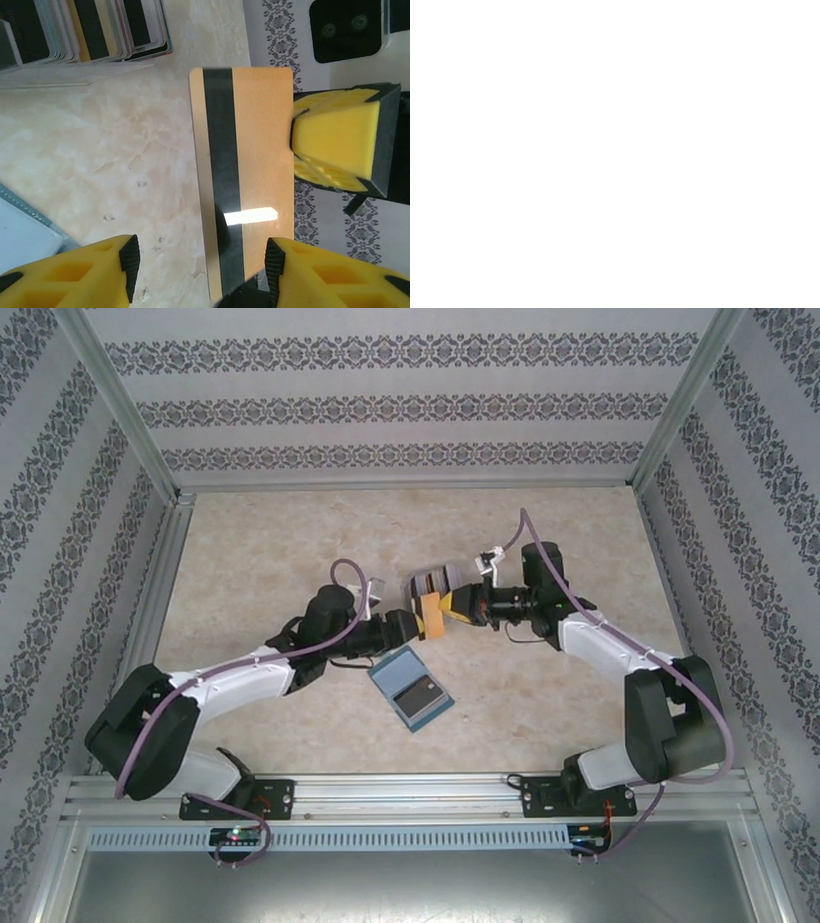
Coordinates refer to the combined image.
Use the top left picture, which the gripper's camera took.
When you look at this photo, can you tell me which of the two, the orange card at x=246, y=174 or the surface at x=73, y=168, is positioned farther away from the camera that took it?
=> The surface at x=73, y=168 is more distant.
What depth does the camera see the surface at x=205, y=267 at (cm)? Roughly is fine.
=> Estimated at 36 centimetres.
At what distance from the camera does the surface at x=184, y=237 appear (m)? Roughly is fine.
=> 0.33 metres from the camera.
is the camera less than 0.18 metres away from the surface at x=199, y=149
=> yes
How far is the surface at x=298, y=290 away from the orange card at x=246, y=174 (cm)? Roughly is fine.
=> Around 5 centimetres.
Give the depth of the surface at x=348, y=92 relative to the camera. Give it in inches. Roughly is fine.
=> Roughly 5 inches.
